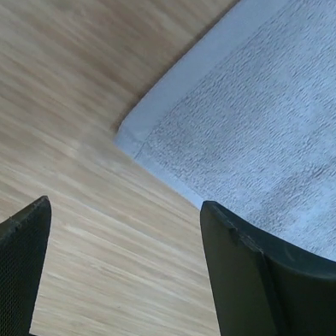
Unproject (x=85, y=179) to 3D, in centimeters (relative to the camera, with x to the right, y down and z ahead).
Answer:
(-4.4, 0.6, 17.4)

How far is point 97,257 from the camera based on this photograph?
8.26 inches

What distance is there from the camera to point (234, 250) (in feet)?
0.352

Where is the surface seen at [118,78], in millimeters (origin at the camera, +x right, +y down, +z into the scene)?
(-22, -39, 145)

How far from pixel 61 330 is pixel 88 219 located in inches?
4.80

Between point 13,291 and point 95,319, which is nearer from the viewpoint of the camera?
point 13,291

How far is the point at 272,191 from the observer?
19.5 cm

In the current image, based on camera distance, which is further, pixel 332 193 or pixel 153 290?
pixel 153 290

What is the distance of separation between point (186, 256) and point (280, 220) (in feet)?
0.203

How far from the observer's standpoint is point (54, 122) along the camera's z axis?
0.153 meters

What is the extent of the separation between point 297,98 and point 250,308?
106 millimetres

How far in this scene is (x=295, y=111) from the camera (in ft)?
0.547

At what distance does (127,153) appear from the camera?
16.8 cm

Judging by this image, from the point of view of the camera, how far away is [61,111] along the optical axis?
0.494 feet

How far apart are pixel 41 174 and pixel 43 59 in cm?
6.0

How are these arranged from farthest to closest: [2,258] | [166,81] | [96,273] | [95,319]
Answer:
[95,319] → [96,273] → [166,81] → [2,258]

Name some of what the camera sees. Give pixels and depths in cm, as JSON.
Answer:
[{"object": "towel", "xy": [289, 104], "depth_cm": 16.4}]

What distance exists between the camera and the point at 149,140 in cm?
16.5
